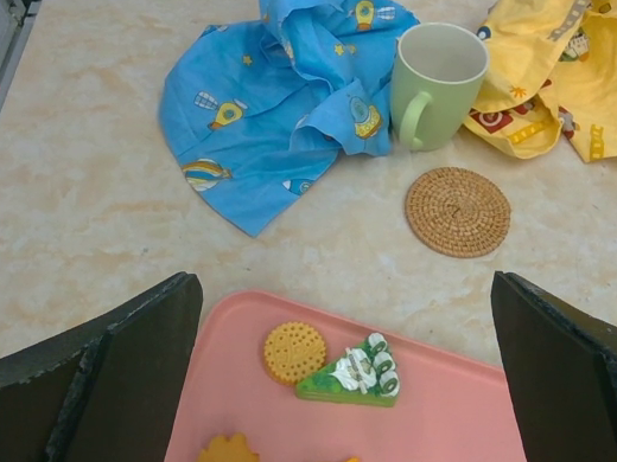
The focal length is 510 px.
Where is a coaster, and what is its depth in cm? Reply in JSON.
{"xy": [457, 212], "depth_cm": 47.4}
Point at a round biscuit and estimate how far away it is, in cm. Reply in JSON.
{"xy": [293, 352], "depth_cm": 38.3}
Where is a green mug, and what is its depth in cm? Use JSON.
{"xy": [438, 83], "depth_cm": 42.7}
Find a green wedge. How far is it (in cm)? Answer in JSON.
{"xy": [351, 372], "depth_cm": 35.2}
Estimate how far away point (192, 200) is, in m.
0.467
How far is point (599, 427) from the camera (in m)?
0.086
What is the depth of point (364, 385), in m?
0.348
